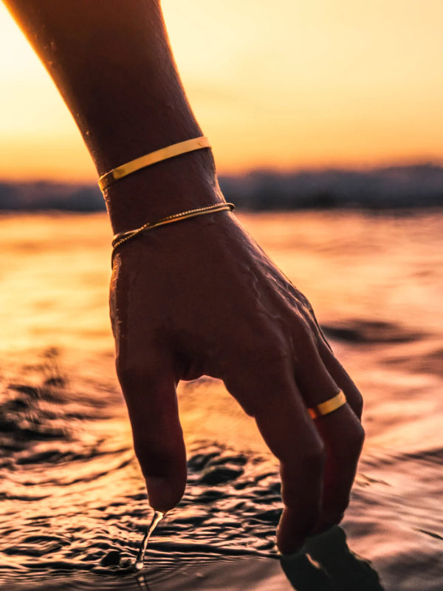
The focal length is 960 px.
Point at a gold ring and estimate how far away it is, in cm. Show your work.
Pixel: (328, 405)
Edges: (310, 415), (345, 397)
Size in the image = sqrt((345 - 310)^2 + (415 - 397)^2) = 39 px
Actual size ≈ 1.9 cm
Depth = focal length * actual size / size in the image = 960 * 1.9 / 39 = 46.8 cm
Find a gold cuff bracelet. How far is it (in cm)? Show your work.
Pixel: (151, 160)
Edges: (98, 181), (207, 138)
Size in the image = sqrt((207 - 98)^2 + (181 - 138)^2) = 117 px
Actual size ≈ 5.7 cm
Depth = focal length * actual size / size in the image = 960 * 5.7 / 117 = 46.8 cm
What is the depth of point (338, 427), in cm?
46.4
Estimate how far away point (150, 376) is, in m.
0.434
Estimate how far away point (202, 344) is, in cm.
43.7
